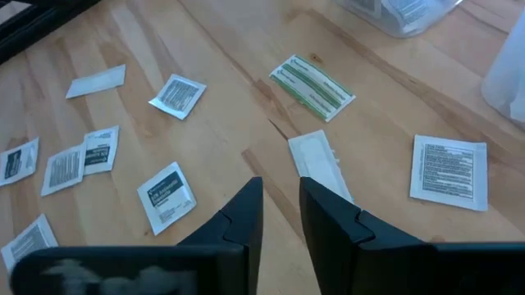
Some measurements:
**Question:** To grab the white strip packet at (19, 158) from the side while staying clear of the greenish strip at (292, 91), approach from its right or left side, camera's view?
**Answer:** Left

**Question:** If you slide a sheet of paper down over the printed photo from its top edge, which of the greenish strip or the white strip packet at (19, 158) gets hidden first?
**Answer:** The greenish strip

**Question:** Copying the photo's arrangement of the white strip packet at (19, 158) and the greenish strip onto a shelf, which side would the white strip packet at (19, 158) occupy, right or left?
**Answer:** Left

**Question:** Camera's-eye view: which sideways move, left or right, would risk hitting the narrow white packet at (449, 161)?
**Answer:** Right

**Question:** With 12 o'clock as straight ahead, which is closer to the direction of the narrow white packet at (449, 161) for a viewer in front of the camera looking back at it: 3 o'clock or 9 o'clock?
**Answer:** 9 o'clock

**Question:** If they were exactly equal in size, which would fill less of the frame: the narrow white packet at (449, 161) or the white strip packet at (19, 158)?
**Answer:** The white strip packet

